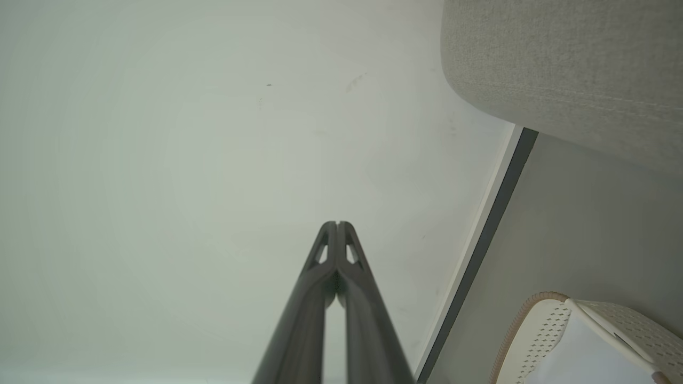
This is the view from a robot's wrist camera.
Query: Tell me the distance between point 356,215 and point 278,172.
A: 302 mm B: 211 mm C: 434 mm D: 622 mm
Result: B
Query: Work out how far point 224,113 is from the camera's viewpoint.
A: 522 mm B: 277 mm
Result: A
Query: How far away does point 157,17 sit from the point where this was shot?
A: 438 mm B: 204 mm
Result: A
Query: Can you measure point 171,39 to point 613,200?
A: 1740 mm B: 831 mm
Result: B
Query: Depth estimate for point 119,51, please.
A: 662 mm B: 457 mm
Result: B
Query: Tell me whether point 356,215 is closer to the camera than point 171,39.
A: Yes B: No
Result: B
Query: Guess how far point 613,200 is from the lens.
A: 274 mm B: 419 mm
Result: B
